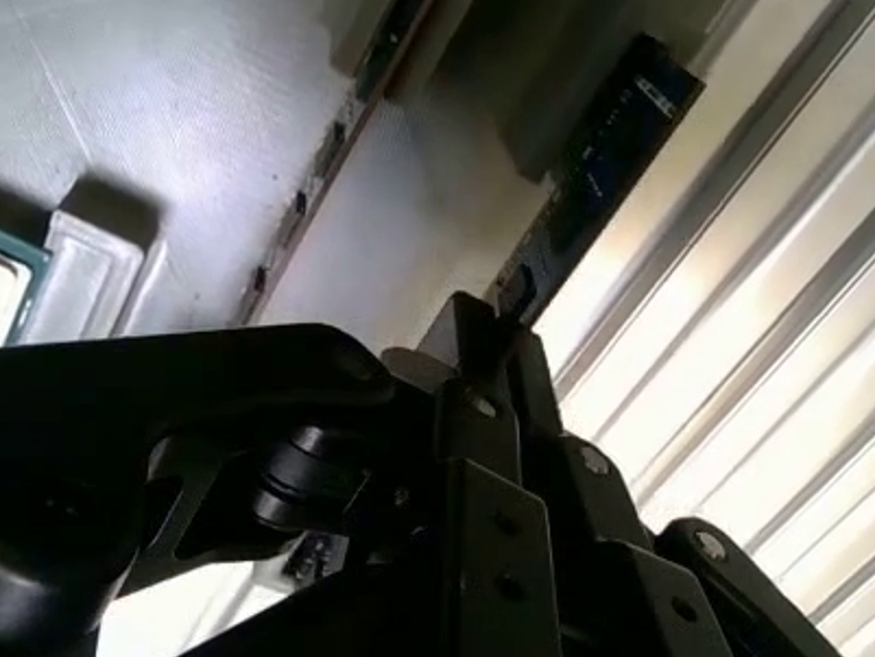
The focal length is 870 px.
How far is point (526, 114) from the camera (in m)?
0.166
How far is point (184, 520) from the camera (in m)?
0.097
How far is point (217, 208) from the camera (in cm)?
17.0
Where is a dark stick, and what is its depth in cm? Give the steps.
Position in the image: (614, 123)
Edge pixels: (497, 301), (672, 59)
Size in the image = √((672 − 497)² + (301 − 59)²) = 299 px
Real size ≈ 5.0 cm
Distance from the camera = focal length × real size ÷ size in the image = 870 × 5.0 ÷ 299 = 14.5 cm
